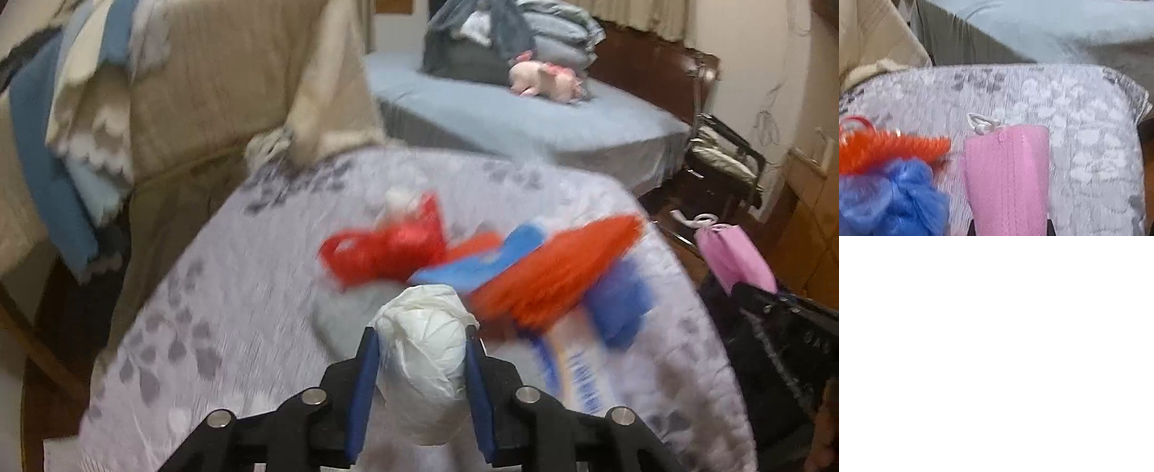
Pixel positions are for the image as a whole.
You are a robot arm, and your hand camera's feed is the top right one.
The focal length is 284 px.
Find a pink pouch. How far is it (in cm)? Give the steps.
Location: (1006, 201)
Endpoints: (971, 215), (1049, 203)
Size in pixels = sqrt((1049 - 971)**2 + (215 - 203)**2) = 79 px
Physical size ~ 3.3 cm
Depth = focal length * physical size / size in pixels = 284 * 3.3 / 79 = 11.9 cm
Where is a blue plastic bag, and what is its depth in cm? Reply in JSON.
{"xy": [889, 208], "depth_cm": 17.2}
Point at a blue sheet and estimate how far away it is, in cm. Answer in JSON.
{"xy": [1101, 27], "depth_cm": 65.6}
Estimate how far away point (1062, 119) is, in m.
0.323
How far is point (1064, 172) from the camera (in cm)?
26.4
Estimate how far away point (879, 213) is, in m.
0.163
